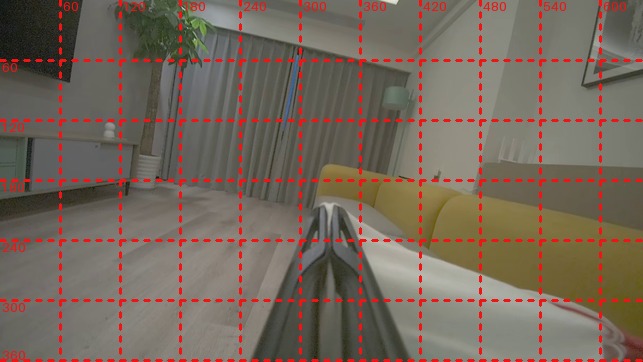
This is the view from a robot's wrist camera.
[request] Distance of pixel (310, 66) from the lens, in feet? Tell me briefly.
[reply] Estimated at 11.3 feet.
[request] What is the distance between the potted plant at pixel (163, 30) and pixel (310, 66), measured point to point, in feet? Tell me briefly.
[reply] Straight line: 5.5 feet.
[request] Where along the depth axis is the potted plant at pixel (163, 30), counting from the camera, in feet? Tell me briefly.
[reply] 8.0 feet, roughly.
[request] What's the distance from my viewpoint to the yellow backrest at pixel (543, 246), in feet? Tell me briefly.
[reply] Looks like 2.5 feet.
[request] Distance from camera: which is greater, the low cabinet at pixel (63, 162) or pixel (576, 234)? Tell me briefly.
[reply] The low cabinet at pixel (63, 162) is farther.
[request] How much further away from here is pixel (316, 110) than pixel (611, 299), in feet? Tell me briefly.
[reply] It's 9.6 feet deeper.
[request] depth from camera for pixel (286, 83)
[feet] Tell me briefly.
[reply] It's 11.2 feet away.
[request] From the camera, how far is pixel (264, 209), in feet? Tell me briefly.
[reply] Looks like 9.6 feet.
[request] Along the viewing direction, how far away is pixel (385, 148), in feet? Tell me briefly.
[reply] The camera is 11.7 feet from pixel (385, 148).
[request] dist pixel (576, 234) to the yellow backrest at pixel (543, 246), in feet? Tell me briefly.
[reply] They're about 0.3 feet apart.
